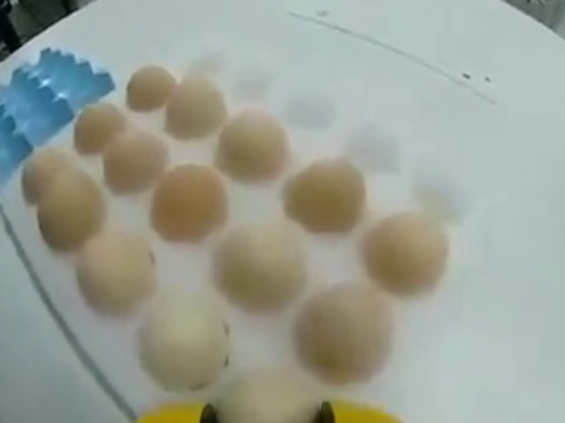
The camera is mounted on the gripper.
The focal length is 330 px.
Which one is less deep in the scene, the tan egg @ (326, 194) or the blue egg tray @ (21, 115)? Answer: The tan egg
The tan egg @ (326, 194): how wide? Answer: Approx. 1.7 inches
